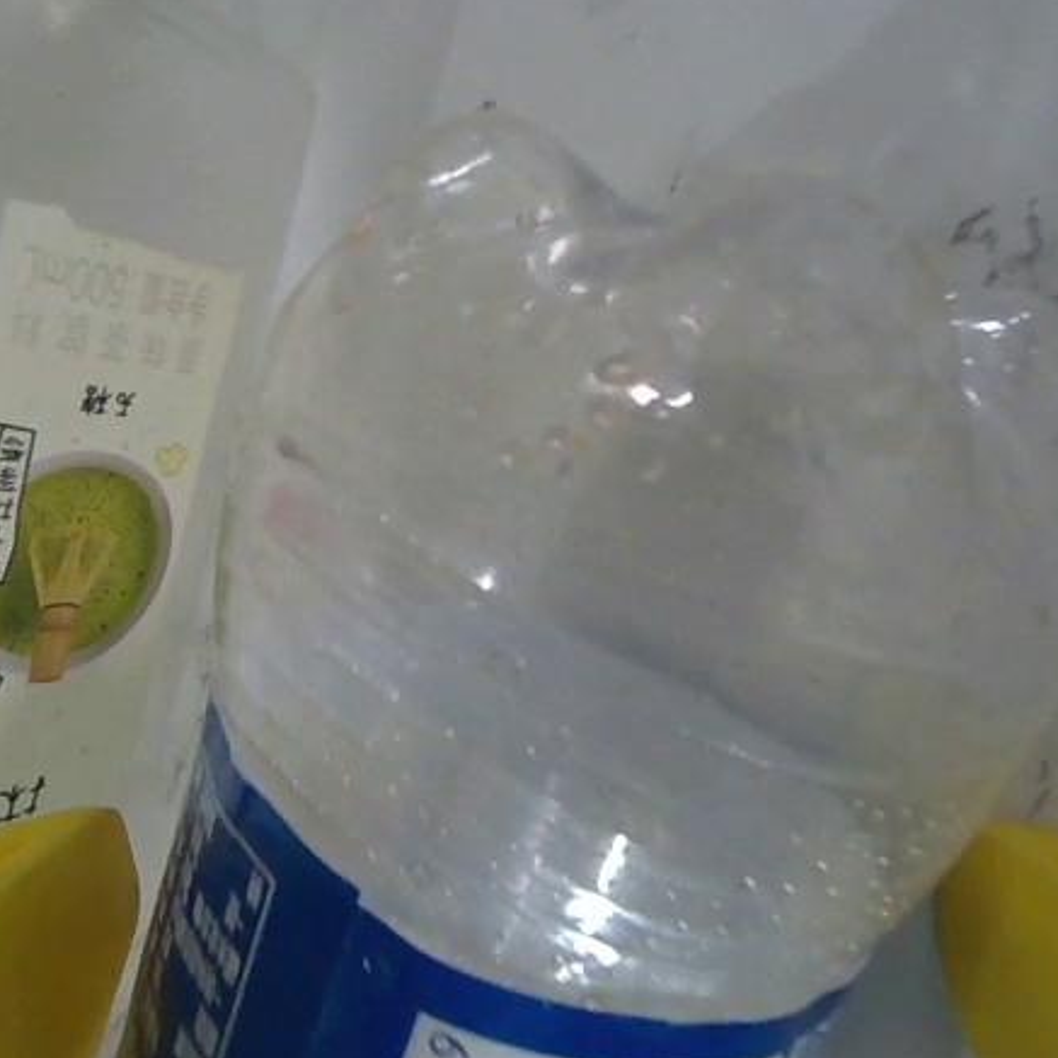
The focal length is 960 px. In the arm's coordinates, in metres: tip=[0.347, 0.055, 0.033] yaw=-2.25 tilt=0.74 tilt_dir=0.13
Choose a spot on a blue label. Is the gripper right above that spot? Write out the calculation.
Blue label: pixel (313, 959)
Going straight down, the gripper lands at: (540, 864)
Offset right in the picture ≈ -0.004 m
Offset up in the picture ≈ -0.001 m
Picture right, in the arm's axes = (cos(yaw), sin(yaw)) = (cos(-2.25), sin(-2.25)) = (-0.628, -0.778)
Picture up, in the arm's axes = (-sin(yaw), cos(yaw)) = (0.778, -0.628)
Move = offset right * picture right + offset up * picture up = -0.004 * (-0.628, -0.778) + (-0.001) * (0.778, -0.628) = (0.002, 0.004) m
New position = tip + move = (0.347, 0.055) + (0.002, 0.004) = (0.349, 0.059) m
Distance to move = sqrt(0.002^2 + 0.004^2) = 0.004 m
Lined up (within 0.02 m)? 0.004 < 0.02, so yes
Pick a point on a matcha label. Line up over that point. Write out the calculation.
Matcha label: pixel (52, 538)
Going straight down, the gripper lands at: (540, 864)
Offset right in the picture ≈ -0.062 m
Offset up in the picture ≈ 0.032 m
Picture right, in the arm's axes = (cos(yaw), sin(yaw)) = (cos(-2.25), sin(-2.25)) = (-0.628, -0.778)
Picture up, in the arm's axes = (-sin(yaw), cos(yaw)) = (0.778, -0.628)
Move = offset right * picture right + offset up * picture up = -0.062 * (-0.628, -0.778) + 0.032 * (0.778, -0.628) = (0.064, 0.028) m
New position = tip + move = (0.347, 0.055) + (0.064, 0.028) = (0.411, 0.083) m
Distance to move = sqrt(0.064^2 + 0.028^2) = 0.070 m
Lined up already (within 0.02 m)? 0.070 >= 0.02, so no
